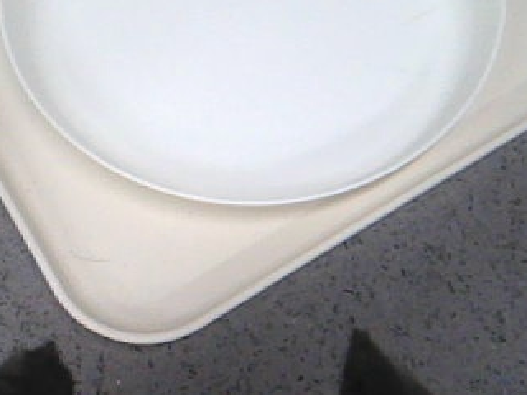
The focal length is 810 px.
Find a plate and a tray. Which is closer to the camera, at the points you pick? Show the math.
Plate: at (244, 33), depth ≈ 31.1 cm
Tray: at (145, 264), depth ≈ 27.7 cm
Depths: 27.7 < 31.1
Answer: tray
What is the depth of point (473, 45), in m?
0.300
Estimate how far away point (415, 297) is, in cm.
27.1
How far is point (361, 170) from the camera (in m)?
0.284
